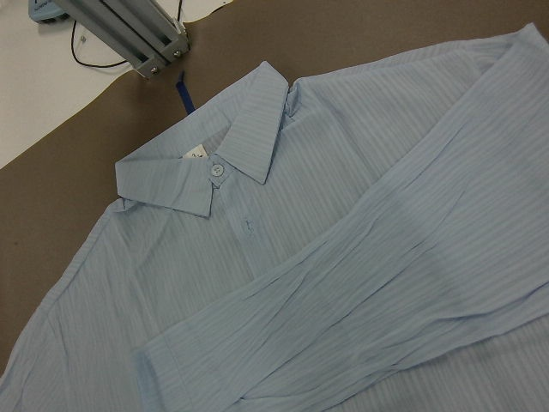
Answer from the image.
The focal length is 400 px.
nearer to lens (pixel (134, 153) / pixel (286, 198)):
Pixel (286, 198).
pixel (129, 260) camera depth:
0.416 metres.
distance from camera to pixel (449, 301):
0.294 metres.
spatial distance pixel (114, 186) to pixel (521, 339):
0.410 metres.
